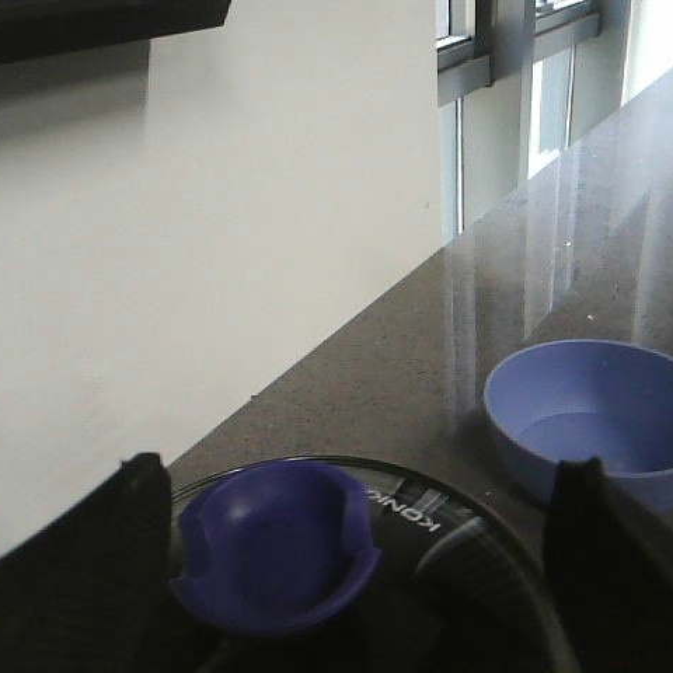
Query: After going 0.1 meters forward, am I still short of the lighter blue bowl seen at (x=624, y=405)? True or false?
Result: true
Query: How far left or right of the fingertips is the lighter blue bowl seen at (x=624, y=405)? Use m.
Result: right by 0.196
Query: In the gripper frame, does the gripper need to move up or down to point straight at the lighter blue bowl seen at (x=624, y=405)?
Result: down
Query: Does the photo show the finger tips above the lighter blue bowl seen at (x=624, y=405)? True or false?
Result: false
